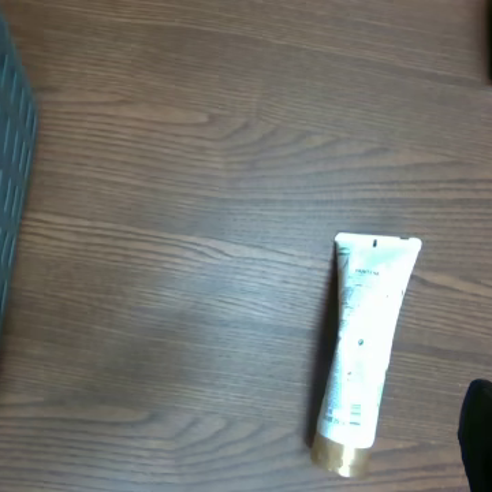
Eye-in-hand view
With respect to the gripper tips, the lateral displacement of the tube is 5in right.
The distance between the lens and the tube is 16in.
